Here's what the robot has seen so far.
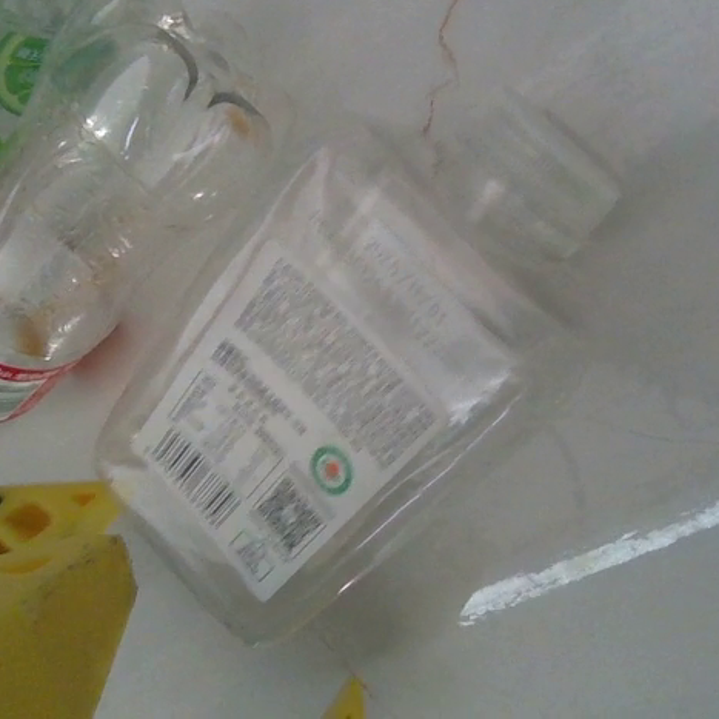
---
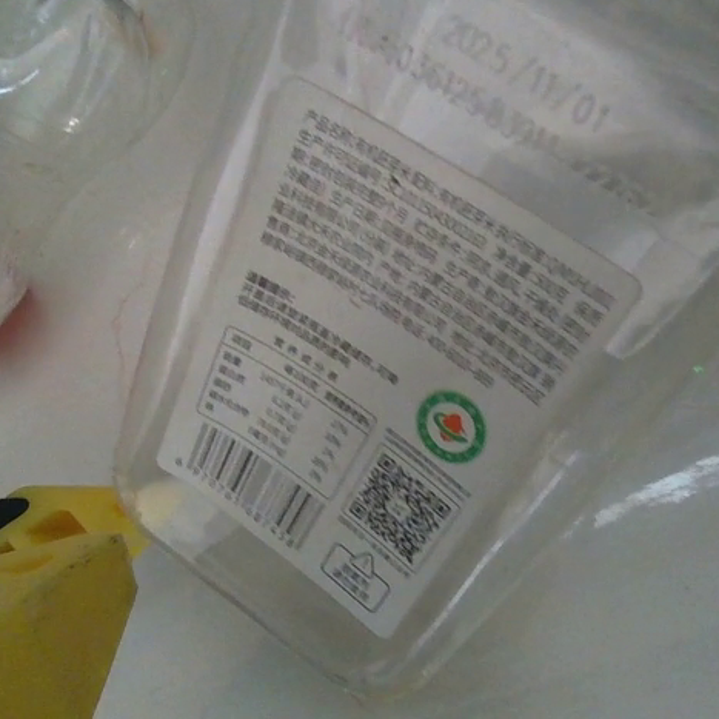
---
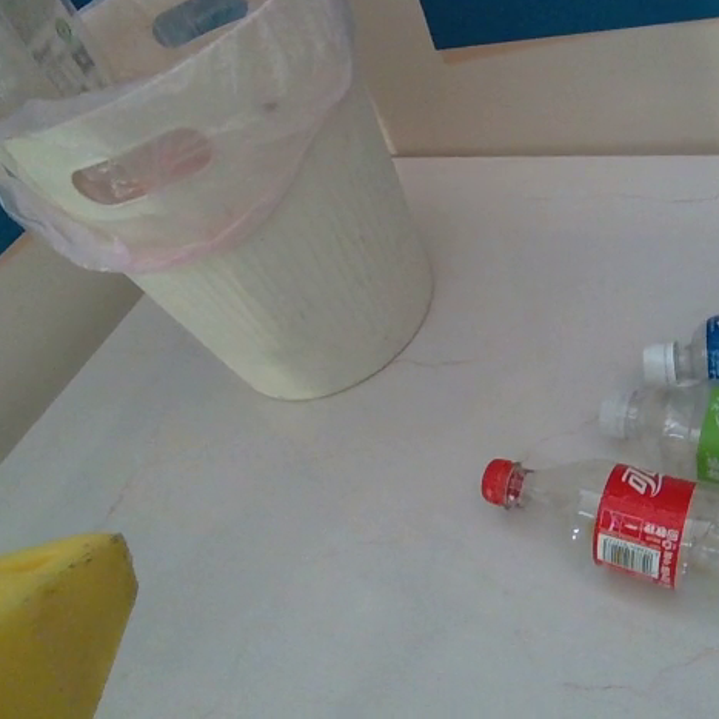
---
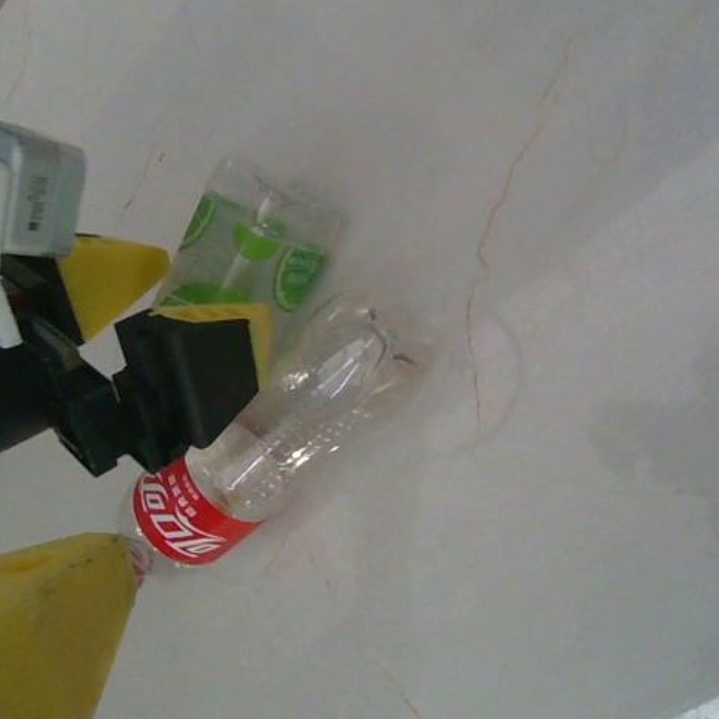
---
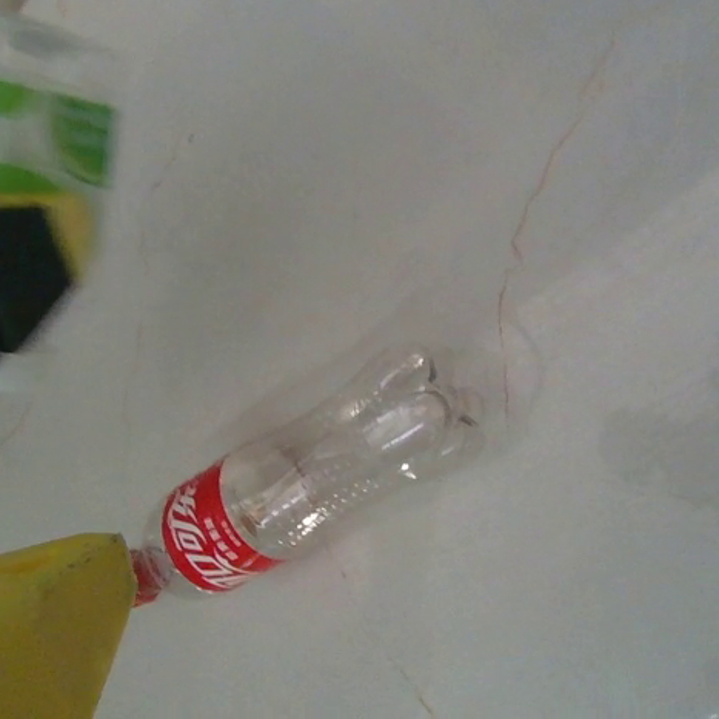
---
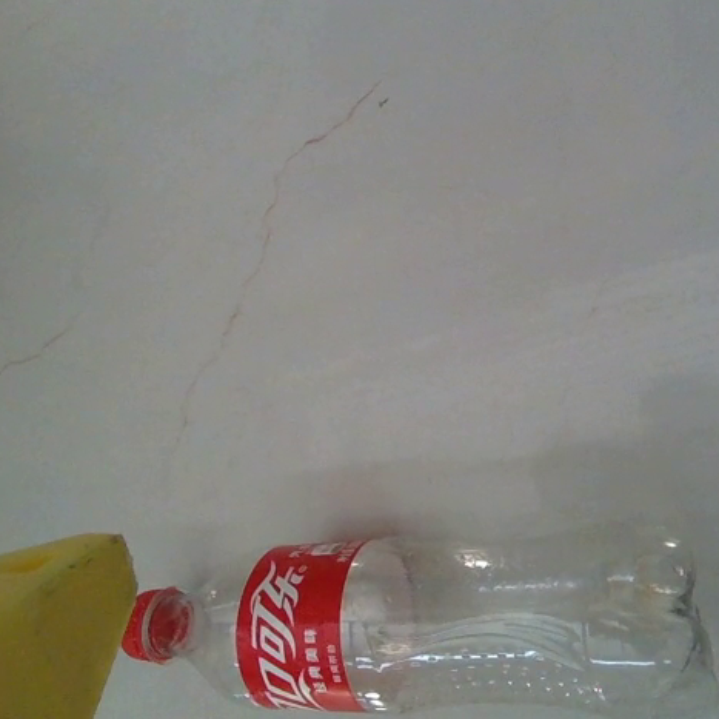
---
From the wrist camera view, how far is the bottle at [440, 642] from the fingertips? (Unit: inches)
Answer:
Close to 5.2 inches.
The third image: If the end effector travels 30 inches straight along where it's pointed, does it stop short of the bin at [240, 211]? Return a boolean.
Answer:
false
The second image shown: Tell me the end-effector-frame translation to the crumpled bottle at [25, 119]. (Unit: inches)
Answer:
Move the gripper 4.7 inches to the left, 2.1 inches up and 4.6 inches forward.
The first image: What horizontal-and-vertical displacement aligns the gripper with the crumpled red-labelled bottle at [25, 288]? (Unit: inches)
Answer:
4.8 inches to the left and 0.3 inches up in the gripper frame.
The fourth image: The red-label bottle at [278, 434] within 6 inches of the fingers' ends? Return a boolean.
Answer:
false
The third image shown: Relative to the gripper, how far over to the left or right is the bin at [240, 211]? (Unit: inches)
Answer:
4.7 inches to the left, more or less.
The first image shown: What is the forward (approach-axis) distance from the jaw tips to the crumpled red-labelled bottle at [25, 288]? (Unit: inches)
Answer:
About 3.9 inches, forward only.
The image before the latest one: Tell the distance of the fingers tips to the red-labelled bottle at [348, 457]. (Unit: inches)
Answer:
The red-labelled bottle at [348, 457] is 6.9 inches away.
